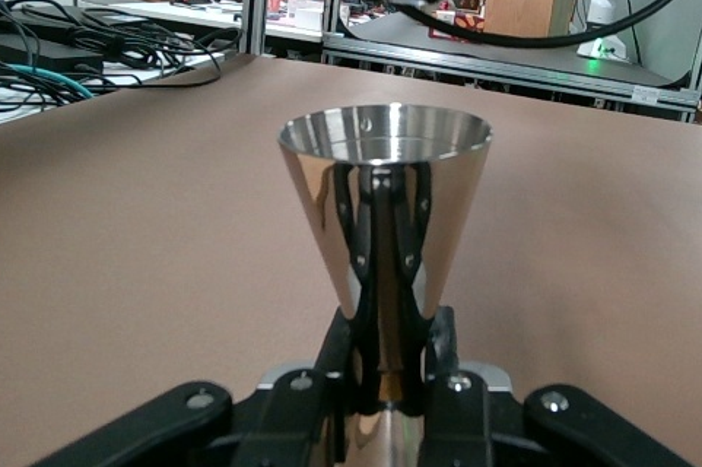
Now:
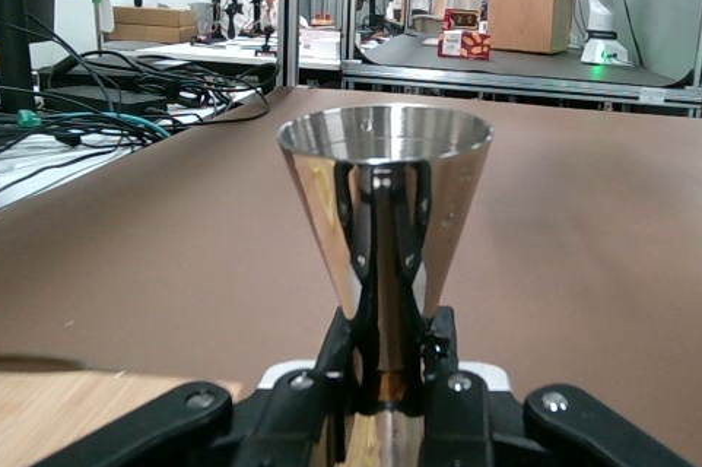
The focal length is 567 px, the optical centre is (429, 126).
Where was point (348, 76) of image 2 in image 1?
[329, 49]
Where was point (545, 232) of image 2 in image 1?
[482, 246]
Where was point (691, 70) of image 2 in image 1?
[688, 72]
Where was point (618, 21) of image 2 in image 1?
[618, 14]
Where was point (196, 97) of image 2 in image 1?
[142, 57]
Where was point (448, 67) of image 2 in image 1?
[438, 49]
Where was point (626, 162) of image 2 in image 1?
[599, 167]
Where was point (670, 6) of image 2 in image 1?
[674, 3]
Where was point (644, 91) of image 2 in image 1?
[638, 90]
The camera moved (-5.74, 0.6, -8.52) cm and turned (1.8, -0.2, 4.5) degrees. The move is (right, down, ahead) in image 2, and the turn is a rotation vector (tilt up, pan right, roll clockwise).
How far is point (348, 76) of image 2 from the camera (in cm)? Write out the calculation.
Same point in image 1: (329, 49)
Lens distortion: small
With the camera's turn undone = (329, 49) rotated by (-1.8, 0.2, -4.5) degrees = (326, 75)
Shift in x = 326 - 348 = -22 px
Pixels from centre = 326 - 429 = -103 px
Depth = (focal length * move right - pixels from centre * move ahead) / shift = (567 * (-5.74) - (-103) * (-8.52)) / (-22) = (-3254.58 - 877.56) / (-22) = -4132.14 / (-22) = 187.8 cm
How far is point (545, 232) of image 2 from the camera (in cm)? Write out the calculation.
Same point in image 1: (482, 246)
Lens distortion: small
With the camera's turn undone = (482, 246) rotated by (-1.8, 0.2, -4.5) degrees = (494, 260)
Shift in x = 494 - 545 = -51 px
Pixels from centre = 494 - 429 = 65 px
Depth = (focal length * move right - pixels from centre * move ahead) / shift = (567 * (-5.74) - 65 * (-8.52)) / (-51) = (-3254.58 - (-553.8)) / (-51) = -2700.78 / (-51) = 53.0 cm
